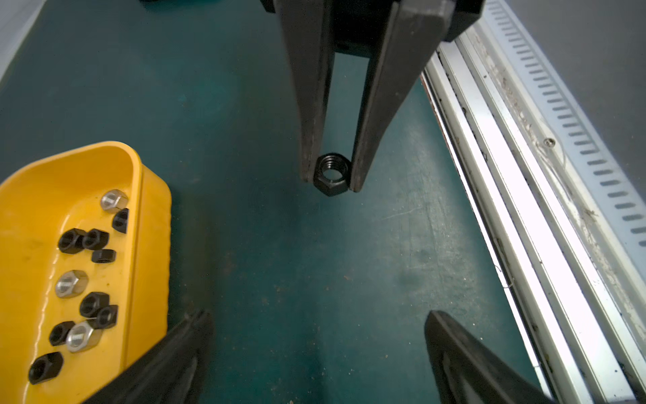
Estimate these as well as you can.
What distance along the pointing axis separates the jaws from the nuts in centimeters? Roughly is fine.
Something like 10 cm.

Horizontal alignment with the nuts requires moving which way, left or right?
My answer: left.

